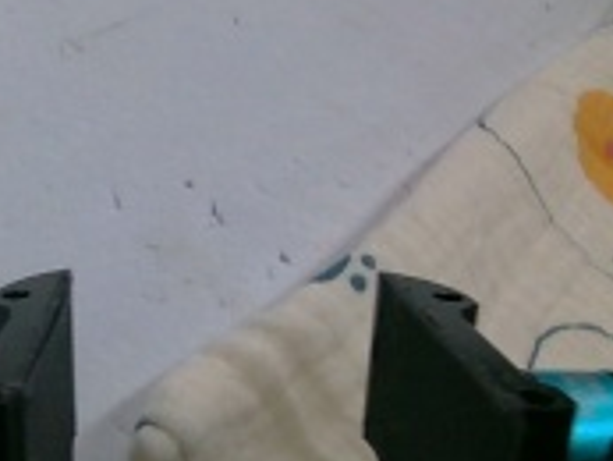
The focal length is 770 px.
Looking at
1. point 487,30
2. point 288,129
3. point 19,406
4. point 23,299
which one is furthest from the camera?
point 487,30

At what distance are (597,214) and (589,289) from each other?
0.02m

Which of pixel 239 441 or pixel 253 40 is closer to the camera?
pixel 239 441

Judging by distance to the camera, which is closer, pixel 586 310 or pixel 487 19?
pixel 586 310

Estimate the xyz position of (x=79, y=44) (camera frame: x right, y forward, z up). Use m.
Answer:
(-0.054, 0.181, 0.044)

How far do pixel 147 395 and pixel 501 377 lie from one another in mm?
68

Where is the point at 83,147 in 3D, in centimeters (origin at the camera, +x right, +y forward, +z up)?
(-4.7, 15.9, 1.8)

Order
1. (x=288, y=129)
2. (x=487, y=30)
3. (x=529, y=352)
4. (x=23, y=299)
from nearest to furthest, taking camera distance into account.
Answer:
(x=23, y=299), (x=529, y=352), (x=288, y=129), (x=487, y=30)

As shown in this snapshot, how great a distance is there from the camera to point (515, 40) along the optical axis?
0.821 feet

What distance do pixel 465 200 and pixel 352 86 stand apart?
50 millimetres

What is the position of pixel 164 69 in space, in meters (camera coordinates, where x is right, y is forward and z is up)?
(-0.034, 0.185, 0.039)

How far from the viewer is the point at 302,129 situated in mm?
189

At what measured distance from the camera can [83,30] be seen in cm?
18.4

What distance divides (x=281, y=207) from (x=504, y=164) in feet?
0.18

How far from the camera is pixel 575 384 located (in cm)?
8.5

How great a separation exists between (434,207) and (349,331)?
0.165 feet

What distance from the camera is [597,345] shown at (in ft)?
0.58

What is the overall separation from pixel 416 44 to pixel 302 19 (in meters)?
0.03

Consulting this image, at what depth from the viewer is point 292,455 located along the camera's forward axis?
101mm

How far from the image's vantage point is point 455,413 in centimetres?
8.3

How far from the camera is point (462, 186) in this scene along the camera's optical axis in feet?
0.58

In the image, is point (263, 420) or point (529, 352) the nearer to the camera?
point (263, 420)

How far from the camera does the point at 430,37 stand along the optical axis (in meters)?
0.23
